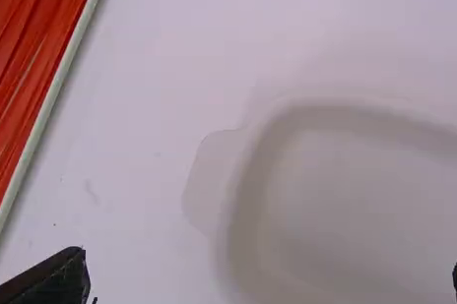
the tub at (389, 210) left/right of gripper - right
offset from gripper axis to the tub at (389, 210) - right: 7.4 cm / down: 8.6 cm
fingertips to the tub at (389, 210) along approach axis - 13.0 cm
